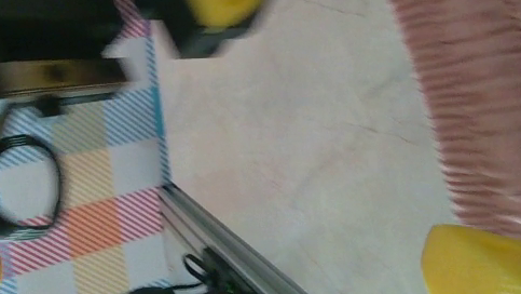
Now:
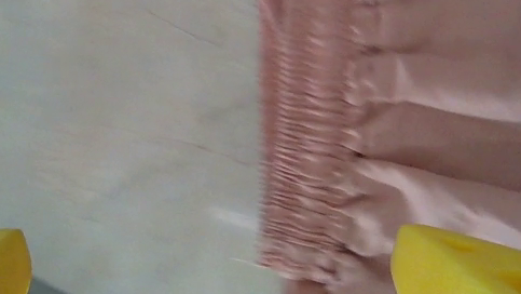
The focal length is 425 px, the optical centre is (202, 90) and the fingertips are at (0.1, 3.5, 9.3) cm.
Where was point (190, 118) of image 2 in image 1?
[354, 99]
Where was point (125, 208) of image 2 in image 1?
[317, 196]
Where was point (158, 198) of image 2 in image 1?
[341, 185]
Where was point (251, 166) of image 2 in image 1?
[417, 144]
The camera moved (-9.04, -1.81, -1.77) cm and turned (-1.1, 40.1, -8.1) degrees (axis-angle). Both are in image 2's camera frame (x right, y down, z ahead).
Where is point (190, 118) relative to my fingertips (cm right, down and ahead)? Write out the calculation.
In image 1: (354, 99)
Lens distortion: small
With the camera's turn undone = (354, 99) rotated by (1.1, -40.1, 8.1) degrees = (43, 90)
Parallax in x = 43 − 190 = -147 px
Pixels from centre = 43 − 202 = -159 px
Depth = (focal length × move right − pixels from centre × move ahead) / parallax = (425 × (-9.04) − (-159) × (-1.77)) / (-147) = (-3842 − 281.43) / (-147) = -4123.43 / (-147) = 28.1 cm
Right of the camera = (x − centre x) × depth / focal length = (190 − 202) × 28.1 / 425 = -0.8 cm
Down from the camera = (y − centre y) × depth / focal length = (118 − 90) × 28.1 / 425 = 1.9 cm
From the fingertips = (right, down, depth) − fingertips = (-0.8, 1.9, 28.1) − (0.1, 3.5, 9.3) = (-0.9, -1.6, 18.8) cm
Between the fingers? no
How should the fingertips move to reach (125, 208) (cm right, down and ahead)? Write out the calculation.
In image 1: (317, 196)
Lens distortion: small
With the camera's turn undone = (317, 196) rotated by (1.1, -40.1, 8.1) degrees = (-12, 188)
Parallax in x = -12 − 125 = -137 px
Pixels from centre = -12 − 202 = -214 px
Depth = (focal length × move right − pixels from centre × move ahead) / parallax = (425 × (-9.04) − (-214) × (-1.77)) / (-137) = (-3842 − 378.78) / (-137) = -4220.78 / (-137) = 30.8 cm
Right of the camera = (x − centre x) × depth / focal length = (125 − 202) × 30.8 / 425 = -5.6 cm
Down from the camera = (y − centre y) × depth / focal length = (208 − 90) × 30.8 / 425 = 8.6 cm
From the fingertips = (right, down, depth) − fingertips = (-5.6, 8.6, 30.8) − (0.1, 3.5, 9.3) = (-5.7, 5.1, 21.5) cm
Between the fingers? no
